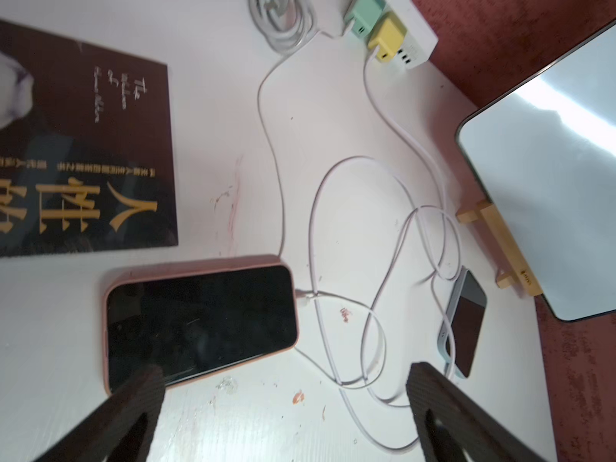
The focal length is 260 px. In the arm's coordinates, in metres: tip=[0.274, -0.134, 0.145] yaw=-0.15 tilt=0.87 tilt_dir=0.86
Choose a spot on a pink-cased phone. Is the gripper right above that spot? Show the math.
Pink-cased phone: pixel (199, 320)
Going straight down, the gripper lands at: (198, 334)
Gap right in the picture ≈ 0.000 m
Gap up in the picture ≈ 0.010 m
Picture right, in the arm's axes = (cos(yaw), sin(yaw)) = (cos(-0.15), sin(-0.15)) = (0.989, -0.149)
Picture up, in the arm's axes = (-sin(yaw), cos(yaw)) = (0.149, 0.989)
Move = gap right × picture right + gap up × picture up = 0.000 × (0.989, -0.149) + 0.010 × (0.149, 0.989) = (0.001, 0.010) m
Goal = tip + move = (0.274, -0.134) + (0.001, 0.010) = (0.275, -0.124) m
Length of the move = √(0.001² + 0.010²) = 0.010 m
Lined up (within 0.02 m)? 0.010 < 0.02, so yes
